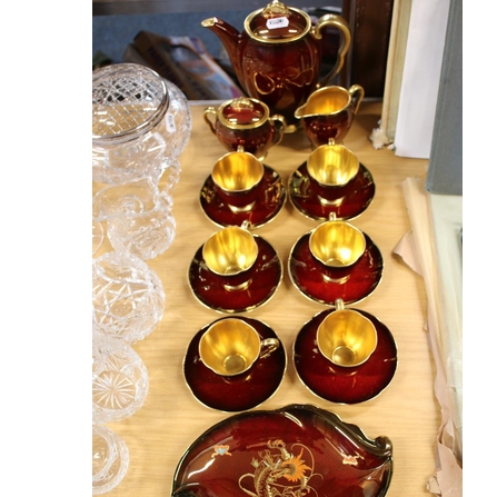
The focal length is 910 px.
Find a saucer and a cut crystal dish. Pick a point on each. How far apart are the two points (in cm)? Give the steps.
Saucer: at (339, 375), depth ≈ 104.8 cm
Cut crystal dish: at (126, 297), depth ≈ 114.5 cm
Difference in the image plane ≈ 27.5 cm
Depth difference = 114.5 - 104.8 = 9.7 cm
Straight-line distance = √(difference in the image plane² + depth difference²) = √(27.5² + 9.7²) = 29.2 cm
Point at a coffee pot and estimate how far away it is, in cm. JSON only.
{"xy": [280, 53], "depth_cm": 119.4}
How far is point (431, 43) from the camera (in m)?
1.14
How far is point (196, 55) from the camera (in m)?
1.62
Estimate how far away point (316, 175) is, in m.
1.23
